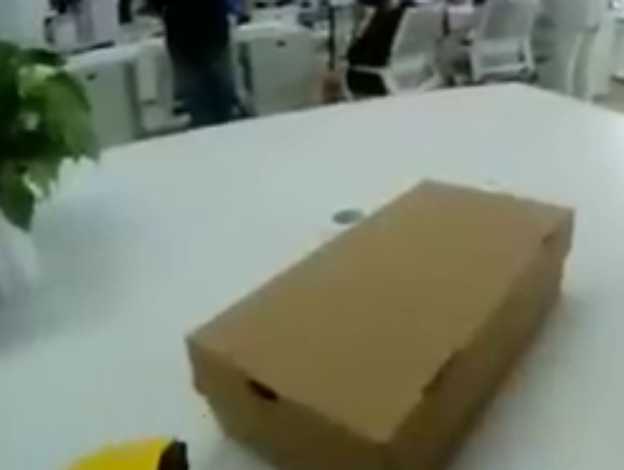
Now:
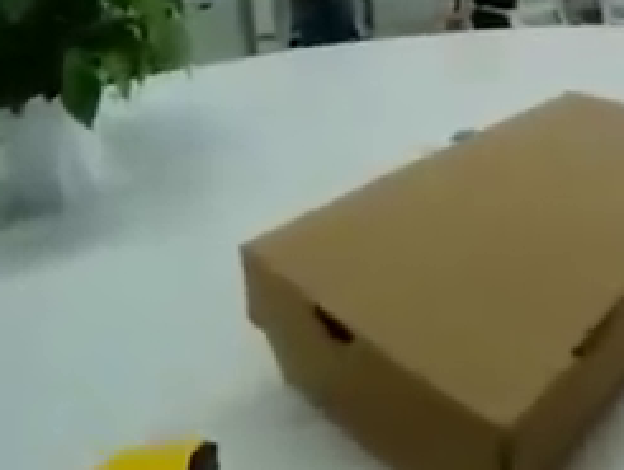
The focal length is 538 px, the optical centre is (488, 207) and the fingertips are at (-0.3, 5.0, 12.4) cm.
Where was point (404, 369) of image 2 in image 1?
[315, 414]
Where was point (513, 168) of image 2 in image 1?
[388, 252]
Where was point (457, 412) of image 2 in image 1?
[352, 439]
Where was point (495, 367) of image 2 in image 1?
[376, 404]
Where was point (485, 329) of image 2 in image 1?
[365, 381]
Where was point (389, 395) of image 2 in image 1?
[305, 436]
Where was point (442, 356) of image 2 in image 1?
[338, 403]
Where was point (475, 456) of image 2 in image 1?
[369, 468]
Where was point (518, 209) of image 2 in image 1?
[385, 291]
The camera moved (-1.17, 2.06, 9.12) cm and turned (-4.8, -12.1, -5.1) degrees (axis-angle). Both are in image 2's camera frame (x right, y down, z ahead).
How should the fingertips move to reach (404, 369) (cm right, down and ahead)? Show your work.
Same point in image 1: (315, 414)
Lens distortion: too large to triangulate
Estimated depth ~ 17.3 cm
Right of the camera ~ -2.8 cm
Down from the camera ~ 5.4 cm
Offset = (right, down, depth) - fingertips = (-2.8, 5.4, 17.3) - (-0.3, 5.0, 12.4) = (-2.5, 0.4, 4.9) cm
Would closing now pinch that exact spot? no
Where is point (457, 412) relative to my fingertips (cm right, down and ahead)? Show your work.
Same point in image 1: (352, 439)
Lens distortion: too large to triangulate
Estimated depth ~ 16.1 cm
Right of the camera ~ -1.0 cm
Down from the camera ~ 6.5 cm
Offset = (right, down, depth) - fingertips = (-1.0, 6.5, 16.1) - (-0.3, 5.0, 12.4) = (-0.7, 1.5, 3.7) cm
Would closing now pinch that exact spot? no
